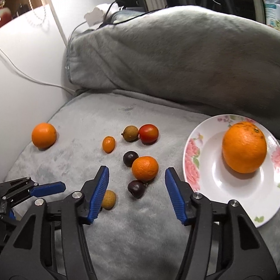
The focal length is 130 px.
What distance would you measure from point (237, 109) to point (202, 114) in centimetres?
7.4

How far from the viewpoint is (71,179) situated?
0.685 feet

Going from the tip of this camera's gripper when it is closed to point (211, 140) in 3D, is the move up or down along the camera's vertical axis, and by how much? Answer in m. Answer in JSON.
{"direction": "up", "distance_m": 0.031}

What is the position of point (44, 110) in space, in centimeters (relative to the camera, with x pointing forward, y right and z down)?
(34.8, -31.8, -9.6)

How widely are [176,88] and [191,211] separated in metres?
0.222

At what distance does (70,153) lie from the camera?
0.250 m

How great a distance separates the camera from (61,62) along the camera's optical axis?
1.093ft

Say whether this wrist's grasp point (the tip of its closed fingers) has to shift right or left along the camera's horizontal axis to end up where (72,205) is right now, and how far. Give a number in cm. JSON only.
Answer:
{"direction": "left", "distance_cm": 3.6}

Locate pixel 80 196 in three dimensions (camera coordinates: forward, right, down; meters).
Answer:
(0.072, -0.037, 0.036)

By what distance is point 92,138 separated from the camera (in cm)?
26.5

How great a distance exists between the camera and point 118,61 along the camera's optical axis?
25.8cm

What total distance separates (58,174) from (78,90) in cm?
30.3

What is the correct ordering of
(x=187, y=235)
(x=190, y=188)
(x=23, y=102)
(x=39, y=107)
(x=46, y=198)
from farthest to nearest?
(x=39, y=107), (x=23, y=102), (x=46, y=198), (x=187, y=235), (x=190, y=188)

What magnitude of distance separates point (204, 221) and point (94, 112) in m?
0.328

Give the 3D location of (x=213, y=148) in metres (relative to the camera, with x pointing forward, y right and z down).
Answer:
(0.182, 0.114, 0.015)

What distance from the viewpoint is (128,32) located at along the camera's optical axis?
18.3cm

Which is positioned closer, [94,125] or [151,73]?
[151,73]

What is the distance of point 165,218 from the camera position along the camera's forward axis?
0.144 metres

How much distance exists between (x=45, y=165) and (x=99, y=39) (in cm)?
32.2

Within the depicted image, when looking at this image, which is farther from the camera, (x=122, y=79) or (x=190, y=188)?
(x=122, y=79)

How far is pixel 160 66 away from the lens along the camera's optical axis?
21.3 cm

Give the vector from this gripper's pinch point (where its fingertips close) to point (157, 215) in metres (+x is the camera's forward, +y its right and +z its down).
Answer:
(0.020, 0.026, 0.064)

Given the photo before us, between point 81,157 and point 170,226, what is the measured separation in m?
0.196

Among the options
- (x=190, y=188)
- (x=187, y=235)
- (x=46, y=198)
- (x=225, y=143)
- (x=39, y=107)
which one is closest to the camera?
(x=190, y=188)

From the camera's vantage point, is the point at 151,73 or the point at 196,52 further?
the point at 151,73

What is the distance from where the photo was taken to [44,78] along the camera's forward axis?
0.307m

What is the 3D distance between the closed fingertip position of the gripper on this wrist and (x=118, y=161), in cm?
9.2
